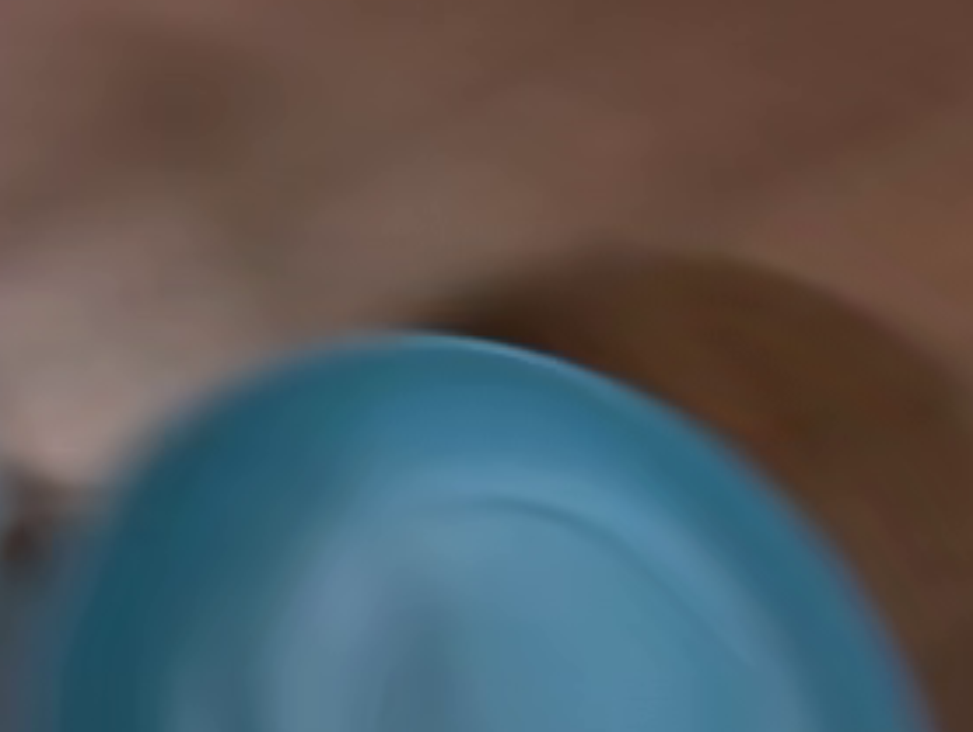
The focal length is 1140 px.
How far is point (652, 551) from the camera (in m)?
0.261
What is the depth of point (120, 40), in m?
0.282
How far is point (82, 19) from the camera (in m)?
0.284
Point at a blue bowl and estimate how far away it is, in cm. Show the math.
Position in the image: (446, 579)
Opposite edges: (47, 686), (911, 686)
Span in the image = 911 − 47 = 864 px
Real span ≈ 19.6 cm
Depth = focal length × real span / span in the image = 1140 × 19.6 / 864 = 25.9 cm
